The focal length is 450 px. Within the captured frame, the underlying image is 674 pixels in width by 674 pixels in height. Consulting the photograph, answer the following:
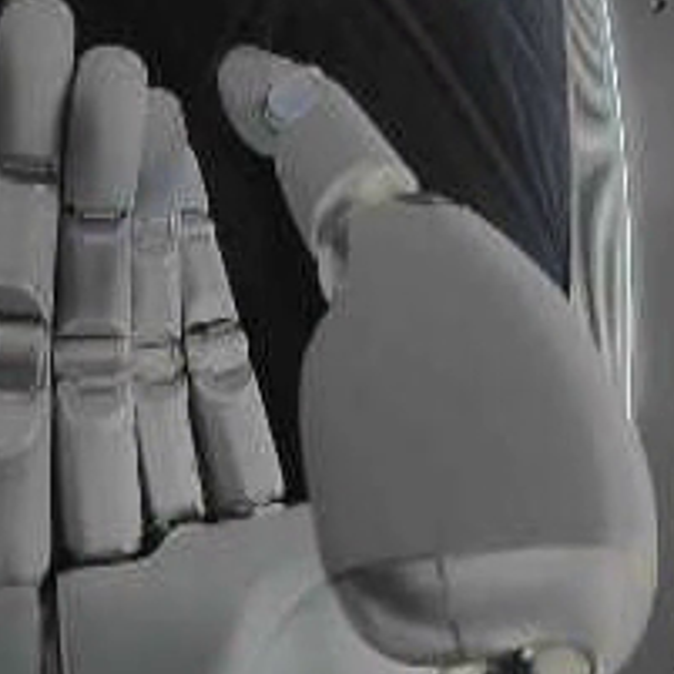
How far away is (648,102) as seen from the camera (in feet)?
5.26

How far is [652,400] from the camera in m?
1.39

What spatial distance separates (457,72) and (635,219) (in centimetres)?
102.4

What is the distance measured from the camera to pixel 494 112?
1.20 meters

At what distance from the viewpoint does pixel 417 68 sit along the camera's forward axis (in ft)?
3.14

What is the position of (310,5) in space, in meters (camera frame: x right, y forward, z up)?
(-0.041, 0.741, 0.492)

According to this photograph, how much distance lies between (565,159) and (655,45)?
765mm

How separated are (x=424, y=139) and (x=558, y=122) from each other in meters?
0.95

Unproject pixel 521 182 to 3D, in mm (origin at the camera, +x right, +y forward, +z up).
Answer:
(564, 1274, 357)

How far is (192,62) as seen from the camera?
57.8 centimetres

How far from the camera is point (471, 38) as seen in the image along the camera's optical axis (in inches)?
45.28

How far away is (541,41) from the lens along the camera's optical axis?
1.55 m

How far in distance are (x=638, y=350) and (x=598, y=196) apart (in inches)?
19.31

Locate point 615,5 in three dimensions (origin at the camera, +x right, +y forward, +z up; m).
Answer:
(1.455, 1.796, 1.268)

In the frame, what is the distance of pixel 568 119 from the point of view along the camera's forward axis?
165.0 cm

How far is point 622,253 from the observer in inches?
60.84
